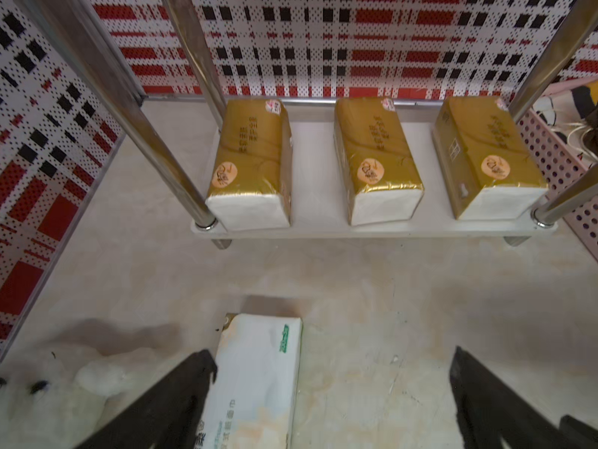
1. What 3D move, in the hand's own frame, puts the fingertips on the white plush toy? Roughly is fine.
left 27 centimetres / down 16 centimetres / forward 8 centimetres
